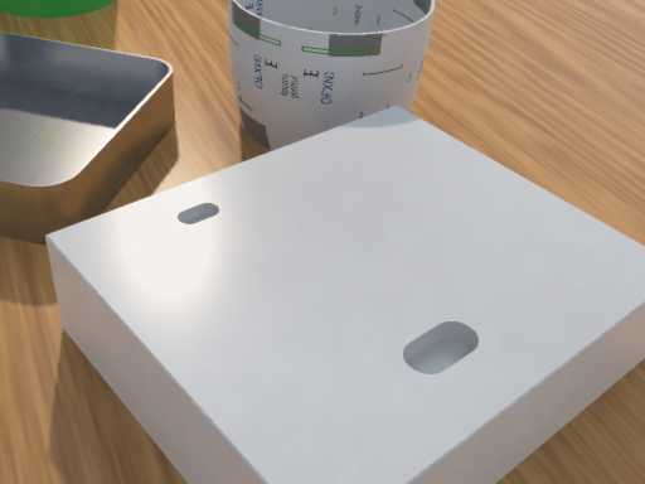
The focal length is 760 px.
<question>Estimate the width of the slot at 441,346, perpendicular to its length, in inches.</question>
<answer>about 0.5 inches</answer>
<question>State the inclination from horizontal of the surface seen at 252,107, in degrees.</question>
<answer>about 82°</answer>
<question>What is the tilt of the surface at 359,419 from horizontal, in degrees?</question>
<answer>about 0°</answer>
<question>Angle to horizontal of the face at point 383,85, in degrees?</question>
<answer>about 87°</answer>
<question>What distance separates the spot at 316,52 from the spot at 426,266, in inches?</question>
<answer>about 5.1 inches</answer>
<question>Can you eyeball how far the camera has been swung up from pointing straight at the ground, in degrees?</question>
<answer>about 52°</answer>
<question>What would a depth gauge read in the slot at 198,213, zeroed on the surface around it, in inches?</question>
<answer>about 0.2 inches</answer>
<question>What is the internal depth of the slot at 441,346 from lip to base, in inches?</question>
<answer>about 0.3 inches</answer>
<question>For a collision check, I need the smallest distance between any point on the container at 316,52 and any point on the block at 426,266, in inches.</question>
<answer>about 0.7 inches</answer>
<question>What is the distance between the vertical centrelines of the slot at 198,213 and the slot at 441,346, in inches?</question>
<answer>about 3.9 inches</answer>
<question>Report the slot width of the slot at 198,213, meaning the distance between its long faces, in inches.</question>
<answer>about 0.3 inches</answer>
